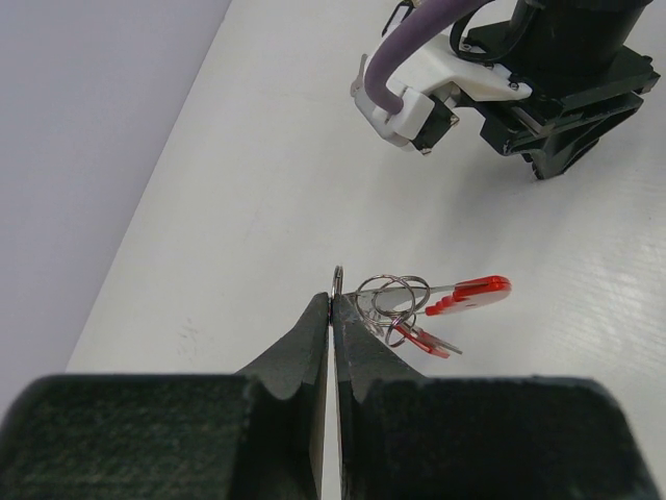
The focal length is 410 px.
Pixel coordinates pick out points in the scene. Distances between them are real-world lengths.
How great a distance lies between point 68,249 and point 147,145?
0.623 ft

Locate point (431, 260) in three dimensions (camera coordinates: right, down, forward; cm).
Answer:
(8.3, 0.4, 35.2)

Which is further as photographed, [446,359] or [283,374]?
[446,359]

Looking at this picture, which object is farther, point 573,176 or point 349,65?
point 349,65

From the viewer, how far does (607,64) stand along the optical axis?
205 millimetres

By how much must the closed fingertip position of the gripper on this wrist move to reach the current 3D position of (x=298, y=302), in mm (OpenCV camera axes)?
(-36, 30, 269)

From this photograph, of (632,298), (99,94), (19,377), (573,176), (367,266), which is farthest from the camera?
(19,377)

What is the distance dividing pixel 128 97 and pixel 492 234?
52.9cm

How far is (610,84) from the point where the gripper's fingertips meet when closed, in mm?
185

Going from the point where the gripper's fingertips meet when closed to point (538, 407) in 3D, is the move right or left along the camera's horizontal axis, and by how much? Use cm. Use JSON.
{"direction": "right", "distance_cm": 1.8}

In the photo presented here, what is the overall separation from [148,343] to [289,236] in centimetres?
25.5

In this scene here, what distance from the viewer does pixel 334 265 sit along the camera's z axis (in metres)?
0.41

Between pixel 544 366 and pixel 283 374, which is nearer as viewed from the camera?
pixel 283 374

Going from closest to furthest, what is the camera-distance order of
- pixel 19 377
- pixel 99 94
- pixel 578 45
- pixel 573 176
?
1. pixel 578 45
2. pixel 573 176
3. pixel 99 94
4. pixel 19 377

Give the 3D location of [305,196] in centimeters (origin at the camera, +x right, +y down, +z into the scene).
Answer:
(-3.3, -6.6, 44.8)

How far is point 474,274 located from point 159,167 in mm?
506

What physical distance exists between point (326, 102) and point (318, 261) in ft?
0.62

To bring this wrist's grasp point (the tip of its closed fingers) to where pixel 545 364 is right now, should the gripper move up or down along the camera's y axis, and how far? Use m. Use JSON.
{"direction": "down", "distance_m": 0.059}

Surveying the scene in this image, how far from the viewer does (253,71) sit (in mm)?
556

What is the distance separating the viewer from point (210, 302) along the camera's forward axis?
488 mm

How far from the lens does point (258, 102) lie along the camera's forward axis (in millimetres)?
533

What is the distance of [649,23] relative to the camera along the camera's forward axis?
0.30m

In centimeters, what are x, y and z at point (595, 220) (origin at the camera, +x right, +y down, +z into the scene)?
(18.8, -2.6, 29.2)

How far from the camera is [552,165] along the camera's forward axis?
290mm

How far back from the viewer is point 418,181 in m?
0.38

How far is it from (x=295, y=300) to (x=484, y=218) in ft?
0.66

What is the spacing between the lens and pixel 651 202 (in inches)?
10.88
